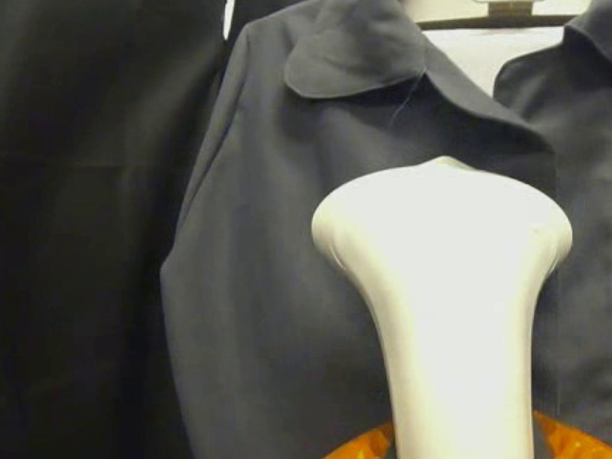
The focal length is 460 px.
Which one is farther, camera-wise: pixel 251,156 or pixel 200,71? Farther: pixel 200,71
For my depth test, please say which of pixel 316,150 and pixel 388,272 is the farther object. Pixel 316,150, I'd say.
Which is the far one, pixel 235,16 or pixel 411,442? Pixel 235,16 is more distant.
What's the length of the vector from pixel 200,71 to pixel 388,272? My estimate is 1.220 metres.
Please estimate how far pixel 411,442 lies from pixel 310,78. Straight line: 0.248 metres.
